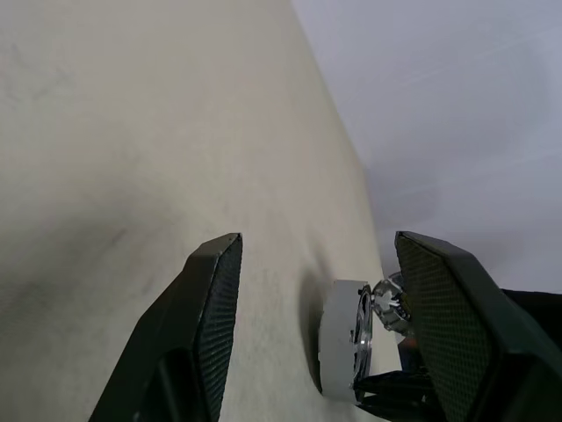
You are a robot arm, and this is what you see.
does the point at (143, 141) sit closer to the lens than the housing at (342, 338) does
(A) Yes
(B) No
A
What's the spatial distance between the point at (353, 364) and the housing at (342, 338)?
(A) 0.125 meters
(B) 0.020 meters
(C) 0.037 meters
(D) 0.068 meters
B
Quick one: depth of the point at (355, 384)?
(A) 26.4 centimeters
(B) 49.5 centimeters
A
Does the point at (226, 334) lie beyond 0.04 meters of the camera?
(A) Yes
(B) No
A
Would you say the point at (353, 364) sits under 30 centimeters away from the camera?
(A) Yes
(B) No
A
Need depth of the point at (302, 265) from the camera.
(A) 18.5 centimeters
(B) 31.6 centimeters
B
